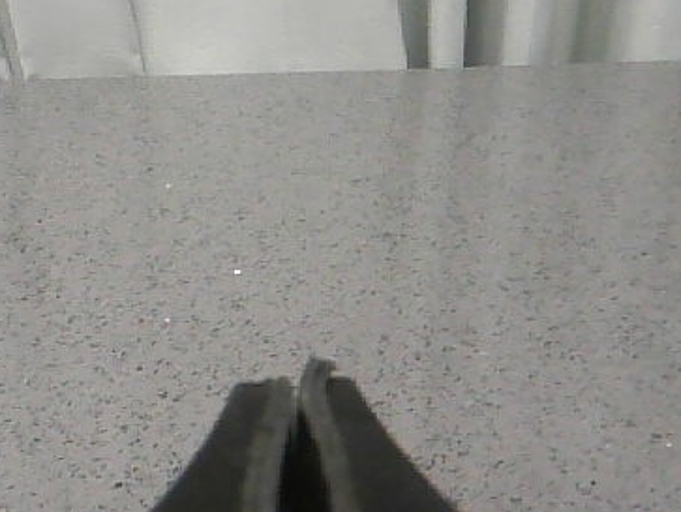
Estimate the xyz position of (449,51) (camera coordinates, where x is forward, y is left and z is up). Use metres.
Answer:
(0.696, -0.082, 0.155)

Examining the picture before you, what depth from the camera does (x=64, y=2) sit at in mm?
631

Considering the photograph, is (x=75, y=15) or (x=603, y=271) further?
(x=75, y=15)

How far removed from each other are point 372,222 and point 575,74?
26.8 cm

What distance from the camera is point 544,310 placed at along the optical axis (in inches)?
16.51

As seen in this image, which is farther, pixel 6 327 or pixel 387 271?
pixel 387 271

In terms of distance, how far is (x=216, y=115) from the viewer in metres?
0.608

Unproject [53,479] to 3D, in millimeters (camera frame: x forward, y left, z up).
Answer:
(326, 102, -79)

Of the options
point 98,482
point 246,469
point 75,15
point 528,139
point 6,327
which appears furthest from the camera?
point 75,15

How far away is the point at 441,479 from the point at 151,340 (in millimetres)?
142

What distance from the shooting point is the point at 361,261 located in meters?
0.453

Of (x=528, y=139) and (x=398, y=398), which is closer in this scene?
(x=398, y=398)

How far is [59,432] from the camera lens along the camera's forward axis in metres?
0.347

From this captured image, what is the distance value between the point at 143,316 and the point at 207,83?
0.953 ft

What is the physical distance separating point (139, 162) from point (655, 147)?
31.3 centimetres

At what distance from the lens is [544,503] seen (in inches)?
12.65

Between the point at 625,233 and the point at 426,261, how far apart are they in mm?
107

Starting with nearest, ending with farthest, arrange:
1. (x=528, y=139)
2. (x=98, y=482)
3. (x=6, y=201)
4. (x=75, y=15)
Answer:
(x=98, y=482) < (x=6, y=201) < (x=528, y=139) < (x=75, y=15)

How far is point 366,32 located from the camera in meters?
0.673

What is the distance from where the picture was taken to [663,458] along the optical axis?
0.341 m

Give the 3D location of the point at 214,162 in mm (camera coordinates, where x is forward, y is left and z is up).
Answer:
(548, 76, 56)

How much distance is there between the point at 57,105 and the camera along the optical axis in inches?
24.41

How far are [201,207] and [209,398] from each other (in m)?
0.161
